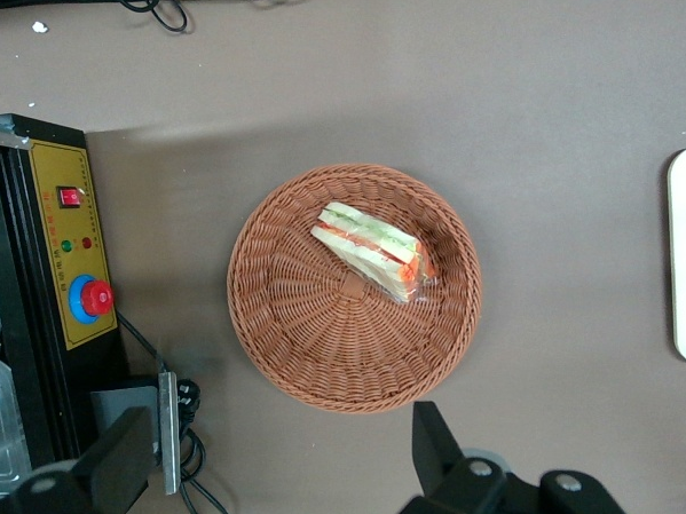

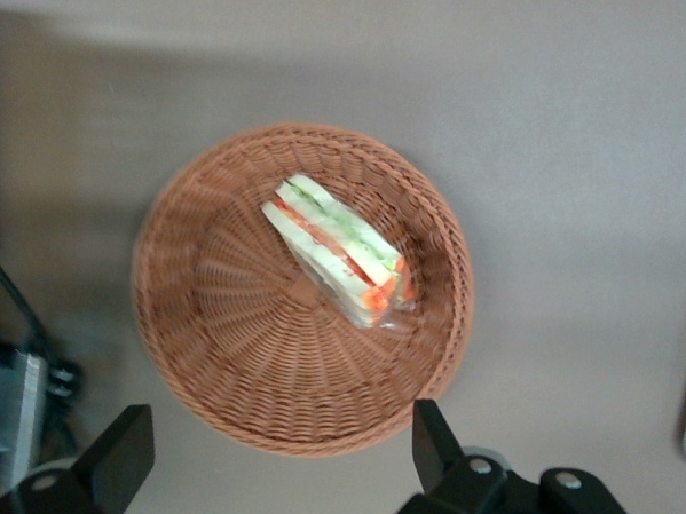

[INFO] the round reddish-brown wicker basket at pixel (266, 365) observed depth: 437 millimeters
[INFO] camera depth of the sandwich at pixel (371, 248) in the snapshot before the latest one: 448 millimeters
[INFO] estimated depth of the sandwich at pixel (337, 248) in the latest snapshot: 313 millimeters
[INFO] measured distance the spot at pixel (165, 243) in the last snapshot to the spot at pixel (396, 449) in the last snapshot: 306 millimeters
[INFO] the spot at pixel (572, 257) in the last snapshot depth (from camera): 415 millimeters
